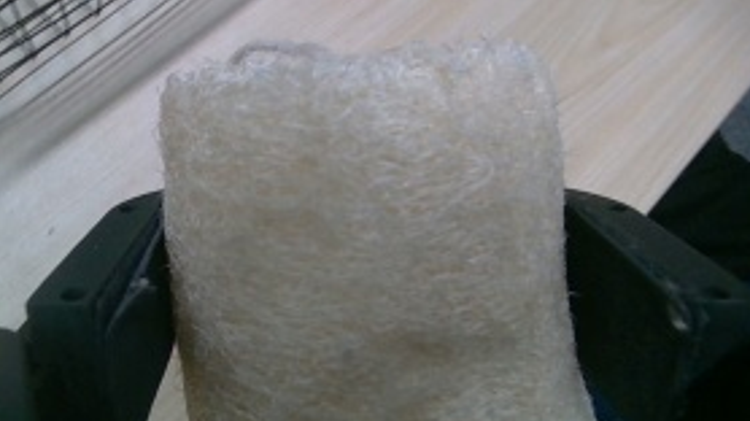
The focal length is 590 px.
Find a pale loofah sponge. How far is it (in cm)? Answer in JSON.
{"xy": [387, 400], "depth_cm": 7.4}
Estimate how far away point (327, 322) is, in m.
0.074
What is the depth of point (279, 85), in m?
0.070
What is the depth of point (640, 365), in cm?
7.4
